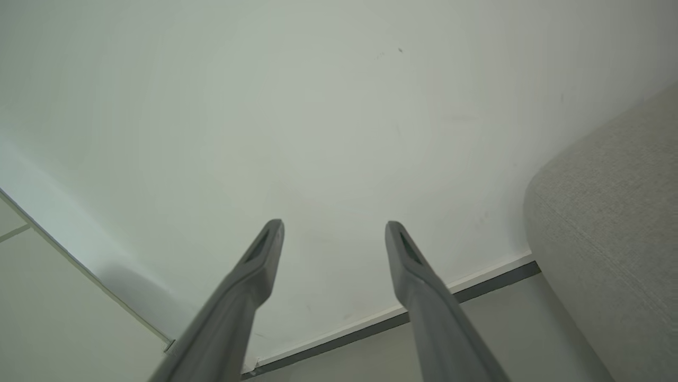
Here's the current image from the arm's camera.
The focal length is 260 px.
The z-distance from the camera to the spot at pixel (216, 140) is 60 centimeters.
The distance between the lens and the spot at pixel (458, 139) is 50 centimeters.
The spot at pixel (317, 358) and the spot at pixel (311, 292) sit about 30 centimeters from each other.
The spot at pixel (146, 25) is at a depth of 50 centimeters.
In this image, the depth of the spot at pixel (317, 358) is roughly 89 centimeters.
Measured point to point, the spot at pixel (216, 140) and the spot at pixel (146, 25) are 26 centimeters apart.
